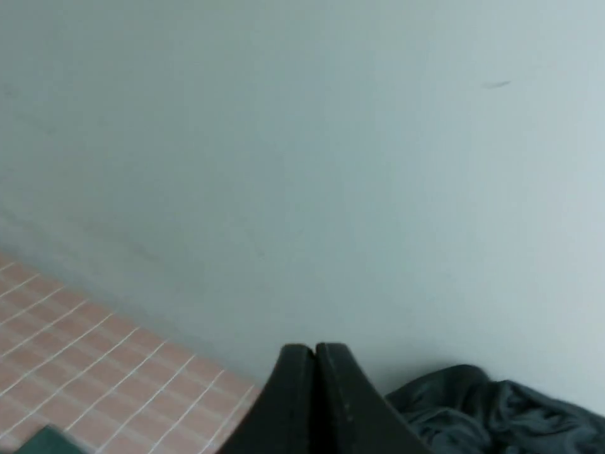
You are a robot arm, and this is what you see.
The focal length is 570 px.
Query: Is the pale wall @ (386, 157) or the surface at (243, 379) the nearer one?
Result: the pale wall @ (386, 157)
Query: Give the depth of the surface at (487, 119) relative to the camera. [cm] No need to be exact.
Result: 52 centimetres
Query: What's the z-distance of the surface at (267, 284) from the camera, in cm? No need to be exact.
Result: 73 centimetres
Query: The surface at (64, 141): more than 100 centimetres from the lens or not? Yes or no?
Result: no
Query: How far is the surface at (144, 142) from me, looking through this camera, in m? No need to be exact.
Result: 0.72 metres
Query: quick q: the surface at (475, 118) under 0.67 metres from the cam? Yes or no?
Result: yes
